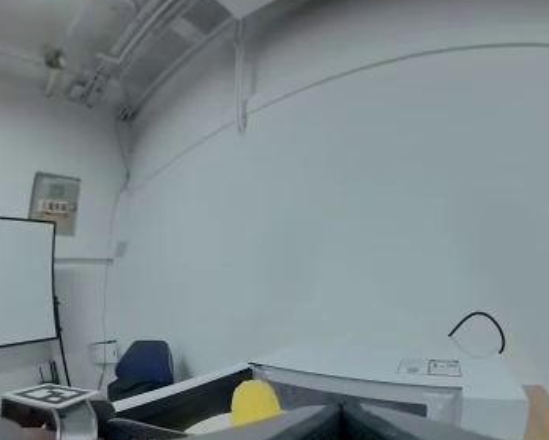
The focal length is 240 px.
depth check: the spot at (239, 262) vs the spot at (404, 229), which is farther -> The spot at (239, 262)
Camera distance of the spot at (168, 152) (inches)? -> 74.2 inches
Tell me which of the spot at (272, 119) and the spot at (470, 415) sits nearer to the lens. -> The spot at (470, 415)
